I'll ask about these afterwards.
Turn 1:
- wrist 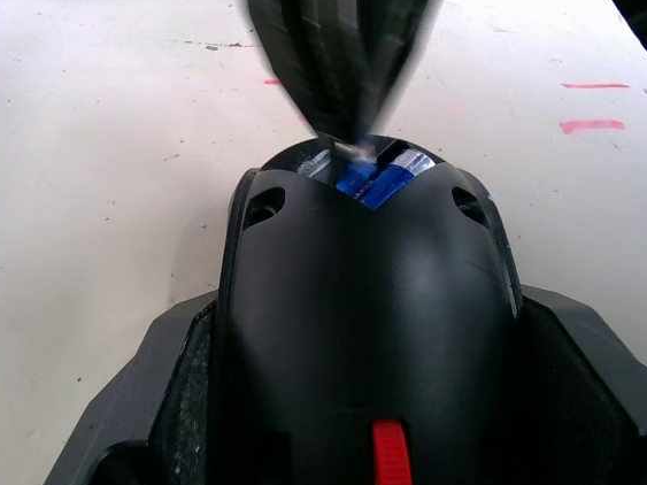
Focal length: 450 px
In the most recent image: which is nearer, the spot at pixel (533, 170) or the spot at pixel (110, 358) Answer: The spot at pixel (110, 358).
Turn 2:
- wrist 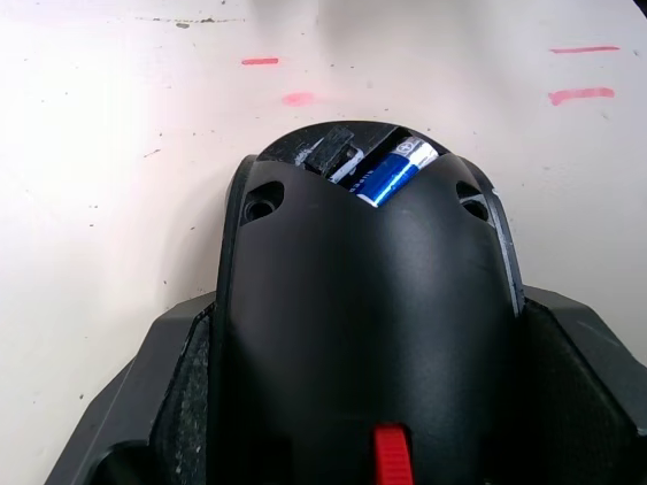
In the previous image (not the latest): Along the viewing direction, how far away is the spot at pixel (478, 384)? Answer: Approx. 7.3 cm.
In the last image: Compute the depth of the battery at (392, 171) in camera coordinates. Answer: Approx. 9.6 cm.
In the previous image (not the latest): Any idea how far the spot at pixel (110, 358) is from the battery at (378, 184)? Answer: Approx. 7.0 cm.
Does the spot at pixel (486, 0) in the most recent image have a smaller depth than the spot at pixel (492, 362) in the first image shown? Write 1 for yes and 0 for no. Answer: 0
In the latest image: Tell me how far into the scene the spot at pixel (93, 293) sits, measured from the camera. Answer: Approx. 10.6 cm.
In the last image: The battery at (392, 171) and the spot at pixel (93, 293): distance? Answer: Approx. 7.5 cm.
